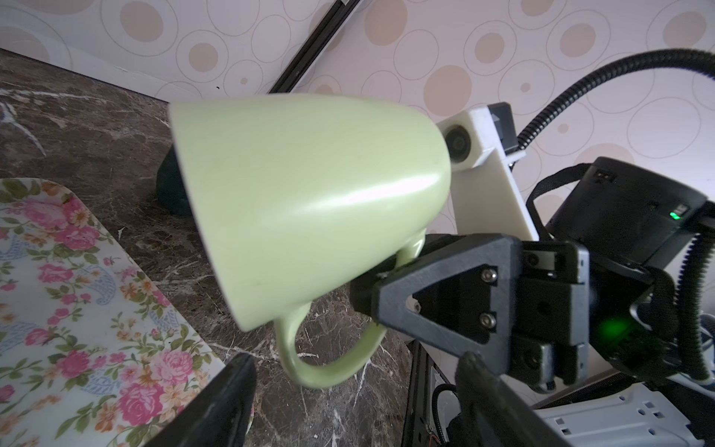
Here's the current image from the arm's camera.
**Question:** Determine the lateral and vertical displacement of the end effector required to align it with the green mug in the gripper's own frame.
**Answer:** left 13 millimeters, up 62 millimeters

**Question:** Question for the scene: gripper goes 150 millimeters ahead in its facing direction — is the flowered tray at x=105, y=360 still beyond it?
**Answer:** no

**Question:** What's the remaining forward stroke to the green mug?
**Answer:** 19 millimeters

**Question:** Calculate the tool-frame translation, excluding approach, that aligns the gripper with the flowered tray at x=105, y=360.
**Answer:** left 200 millimeters, down 95 millimeters

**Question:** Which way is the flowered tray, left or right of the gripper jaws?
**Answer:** left

